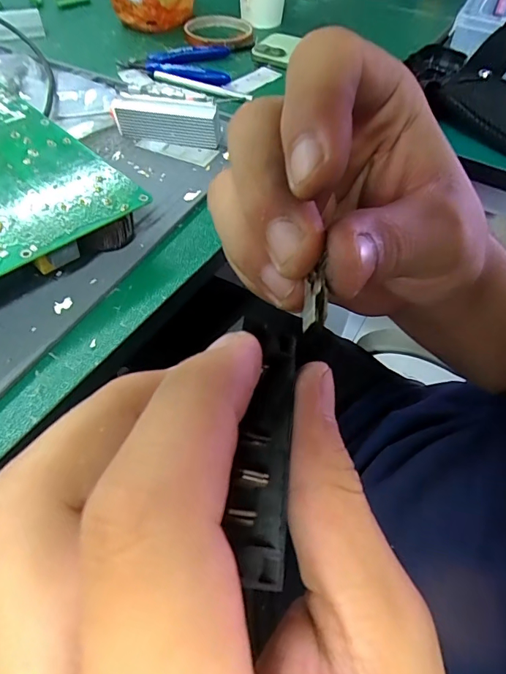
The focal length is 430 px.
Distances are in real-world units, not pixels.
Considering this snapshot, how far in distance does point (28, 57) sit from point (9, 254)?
1.117 feet

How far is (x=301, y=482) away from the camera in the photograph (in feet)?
0.301

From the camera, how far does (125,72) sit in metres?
0.470

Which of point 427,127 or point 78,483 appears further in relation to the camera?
point 427,127

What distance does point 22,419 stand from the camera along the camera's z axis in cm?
22.1

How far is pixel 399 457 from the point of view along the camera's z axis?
12.43 inches

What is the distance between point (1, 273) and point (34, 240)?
0.093 ft

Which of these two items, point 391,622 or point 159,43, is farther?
point 159,43

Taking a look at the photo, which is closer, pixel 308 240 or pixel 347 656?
pixel 347 656

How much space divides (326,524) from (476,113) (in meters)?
0.458

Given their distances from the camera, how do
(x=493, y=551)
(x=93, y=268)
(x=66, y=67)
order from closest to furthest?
(x=493, y=551), (x=93, y=268), (x=66, y=67)

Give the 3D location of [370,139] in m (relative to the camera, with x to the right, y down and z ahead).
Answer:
(0.037, -0.062, 0.137)

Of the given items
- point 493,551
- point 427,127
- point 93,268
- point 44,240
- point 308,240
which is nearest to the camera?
point 308,240

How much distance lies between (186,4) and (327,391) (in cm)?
62.2

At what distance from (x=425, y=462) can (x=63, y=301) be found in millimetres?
262

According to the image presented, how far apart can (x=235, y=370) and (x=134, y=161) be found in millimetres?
340

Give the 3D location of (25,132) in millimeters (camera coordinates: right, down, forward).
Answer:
(-164, -148, 314)

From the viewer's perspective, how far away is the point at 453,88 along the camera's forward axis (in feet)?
1.399

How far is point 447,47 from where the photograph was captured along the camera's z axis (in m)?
0.521

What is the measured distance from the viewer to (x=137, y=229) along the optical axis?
31.4 cm

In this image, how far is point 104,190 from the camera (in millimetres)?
286

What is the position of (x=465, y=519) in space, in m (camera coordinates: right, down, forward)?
(0.122, 0.105, 0.249)

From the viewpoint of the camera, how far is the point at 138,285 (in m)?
0.280
